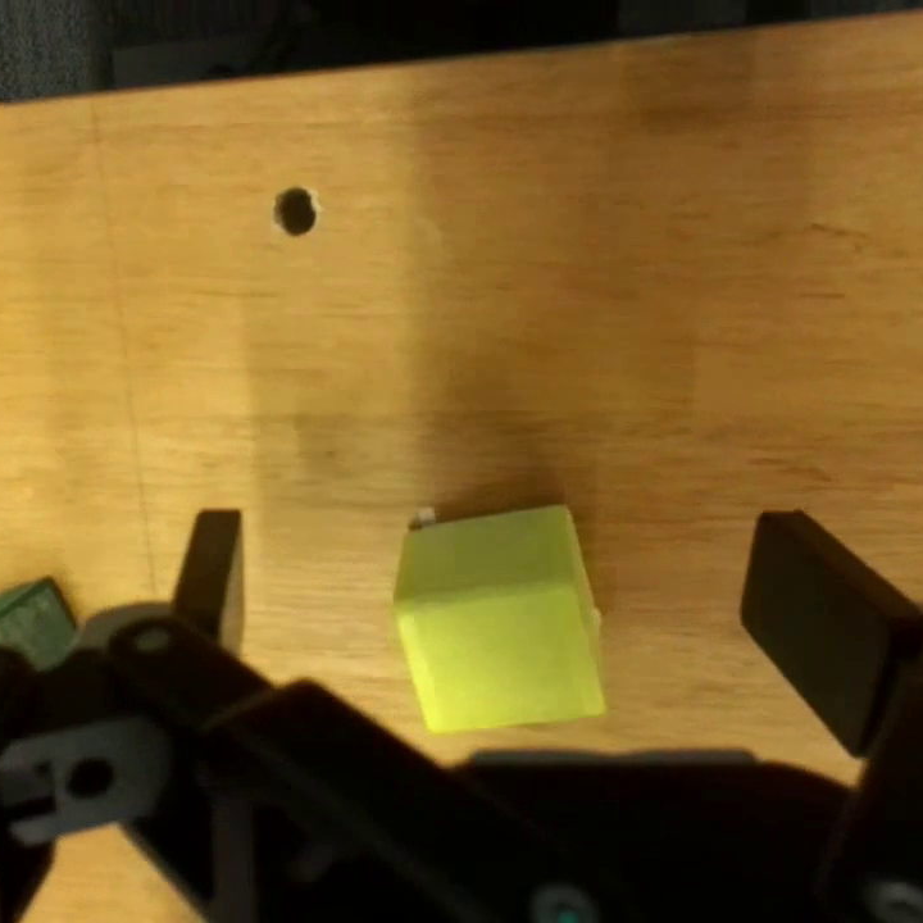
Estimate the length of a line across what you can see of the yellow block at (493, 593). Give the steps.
Physical size ≈ 4.1 cm
Edge pixels: (482, 516), (512, 725)
Size in the image = sqrt((512 - 482)^2 + (725 - 516)^2) = 211 px
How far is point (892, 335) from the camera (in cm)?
17.1
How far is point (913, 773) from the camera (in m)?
0.084
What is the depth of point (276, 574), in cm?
21.1
